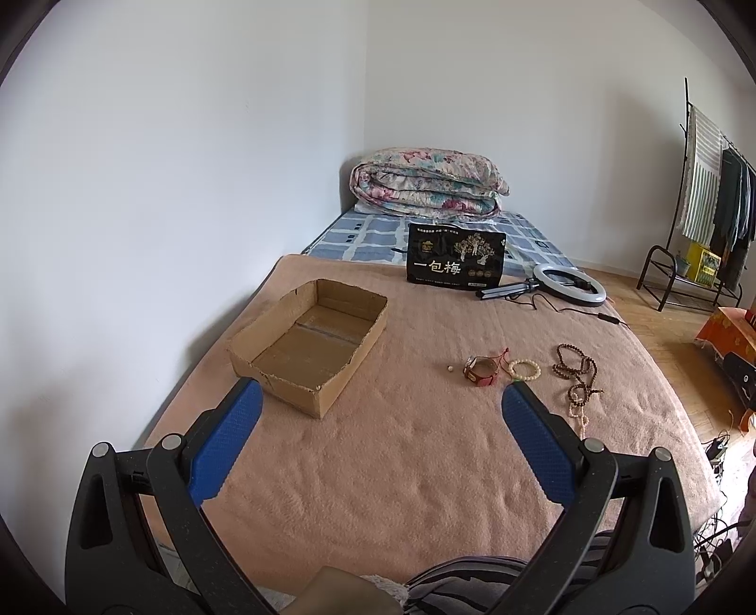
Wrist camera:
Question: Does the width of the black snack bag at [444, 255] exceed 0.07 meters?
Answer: yes

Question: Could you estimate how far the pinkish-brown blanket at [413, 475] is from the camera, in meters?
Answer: 0.306 meters

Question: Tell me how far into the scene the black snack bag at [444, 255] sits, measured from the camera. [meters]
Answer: 0.683 meters

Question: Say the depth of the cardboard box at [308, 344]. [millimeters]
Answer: 499 millimeters

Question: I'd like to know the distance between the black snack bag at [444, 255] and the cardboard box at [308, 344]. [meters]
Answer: 0.384 meters

